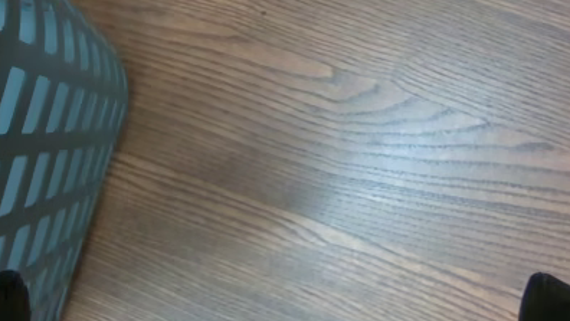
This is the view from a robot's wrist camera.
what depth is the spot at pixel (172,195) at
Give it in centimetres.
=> approximately 38.7 cm
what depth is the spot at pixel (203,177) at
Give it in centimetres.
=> approximately 38.6 cm
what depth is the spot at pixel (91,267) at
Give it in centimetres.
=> approximately 38.9 cm
